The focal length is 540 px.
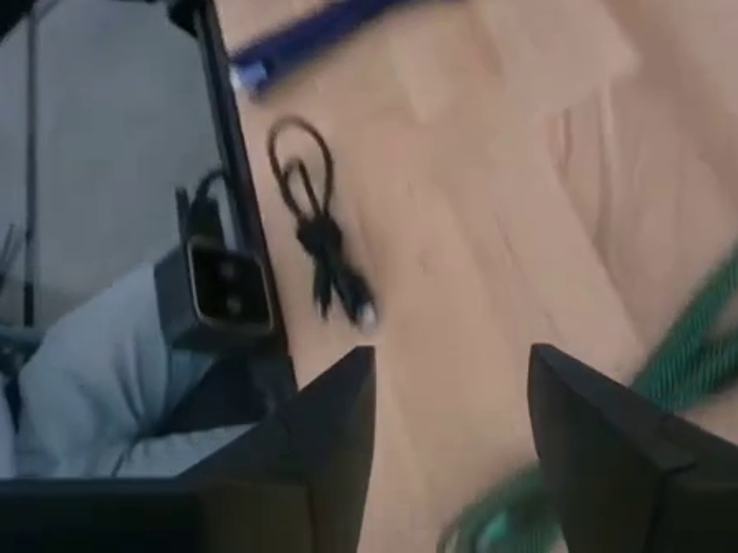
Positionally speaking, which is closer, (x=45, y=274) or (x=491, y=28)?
(x=491, y=28)

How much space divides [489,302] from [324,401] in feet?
0.49

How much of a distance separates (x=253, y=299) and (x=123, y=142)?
1.90 meters

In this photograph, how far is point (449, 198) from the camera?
235 mm

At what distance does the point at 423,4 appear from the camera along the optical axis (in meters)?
0.27

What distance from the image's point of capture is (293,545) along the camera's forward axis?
0.05 m

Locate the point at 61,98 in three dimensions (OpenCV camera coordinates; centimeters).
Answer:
(-125.1, -73.0, 227.5)

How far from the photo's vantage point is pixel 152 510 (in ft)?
0.12

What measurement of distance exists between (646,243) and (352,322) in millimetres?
125

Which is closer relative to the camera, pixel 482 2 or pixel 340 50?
pixel 482 2

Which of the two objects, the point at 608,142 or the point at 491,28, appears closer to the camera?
the point at 608,142

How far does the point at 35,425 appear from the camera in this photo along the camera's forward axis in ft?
2.10

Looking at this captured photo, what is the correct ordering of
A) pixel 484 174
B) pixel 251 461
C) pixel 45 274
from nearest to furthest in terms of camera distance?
pixel 251 461 < pixel 484 174 < pixel 45 274

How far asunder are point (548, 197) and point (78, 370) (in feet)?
2.15

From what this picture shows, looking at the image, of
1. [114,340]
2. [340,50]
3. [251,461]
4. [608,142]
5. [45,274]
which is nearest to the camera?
[251,461]

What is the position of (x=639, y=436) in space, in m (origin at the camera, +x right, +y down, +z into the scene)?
(0.035, 0.020, 0.066)

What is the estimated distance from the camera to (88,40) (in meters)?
2.26

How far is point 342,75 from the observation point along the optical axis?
0.948 feet

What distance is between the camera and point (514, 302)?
0.687 feet

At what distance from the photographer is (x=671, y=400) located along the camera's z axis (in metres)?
0.16

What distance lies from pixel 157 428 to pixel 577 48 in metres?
0.67

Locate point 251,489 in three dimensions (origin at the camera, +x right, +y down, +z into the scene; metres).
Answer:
(-0.009, 0.016, 0.042)

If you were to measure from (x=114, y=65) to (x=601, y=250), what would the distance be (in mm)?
2299
